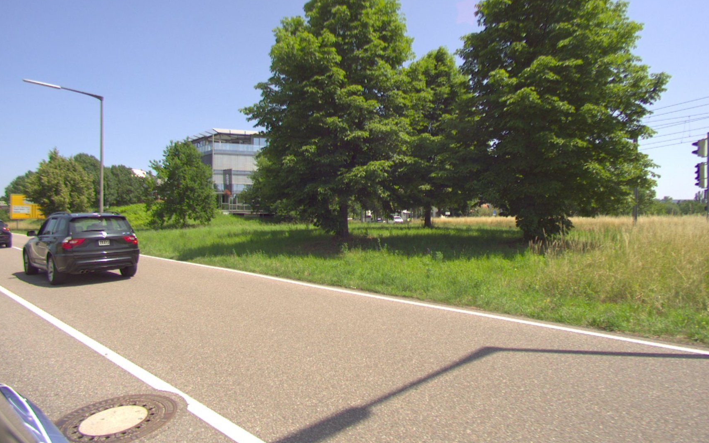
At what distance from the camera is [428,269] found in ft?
32.6

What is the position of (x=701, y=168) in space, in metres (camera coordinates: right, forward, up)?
(15.70, 18.31, 2.31)

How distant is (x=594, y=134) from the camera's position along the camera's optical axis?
12.8 metres

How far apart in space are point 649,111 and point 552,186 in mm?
3620

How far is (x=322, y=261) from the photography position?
12771 mm

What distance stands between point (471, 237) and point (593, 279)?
11.1 m

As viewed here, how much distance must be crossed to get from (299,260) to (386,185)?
17.6 ft

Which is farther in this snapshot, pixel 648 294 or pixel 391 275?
pixel 391 275

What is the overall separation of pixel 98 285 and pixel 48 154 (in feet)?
178

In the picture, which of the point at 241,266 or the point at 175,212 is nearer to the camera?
the point at 241,266

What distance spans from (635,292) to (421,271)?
465cm

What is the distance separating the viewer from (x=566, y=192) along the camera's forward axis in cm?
1293

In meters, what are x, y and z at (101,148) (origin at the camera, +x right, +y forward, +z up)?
(-15.42, 25.24, 4.33)

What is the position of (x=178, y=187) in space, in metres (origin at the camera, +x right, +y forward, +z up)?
(-19.41, 45.69, 3.62)

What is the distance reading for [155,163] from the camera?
46679 mm

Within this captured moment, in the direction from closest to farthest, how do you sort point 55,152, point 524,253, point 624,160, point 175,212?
1. point 524,253
2. point 624,160
3. point 175,212
4. point 55,152

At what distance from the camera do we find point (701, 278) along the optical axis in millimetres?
6488

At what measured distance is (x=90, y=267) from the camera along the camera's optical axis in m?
8.34

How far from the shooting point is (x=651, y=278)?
22.4 ft

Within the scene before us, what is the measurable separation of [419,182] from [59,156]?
54.1 metres

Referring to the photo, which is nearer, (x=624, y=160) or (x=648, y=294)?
(x=648, y=294)

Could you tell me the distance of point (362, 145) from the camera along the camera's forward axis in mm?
14254

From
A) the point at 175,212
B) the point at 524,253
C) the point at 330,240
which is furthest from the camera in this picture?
the point at 175,212
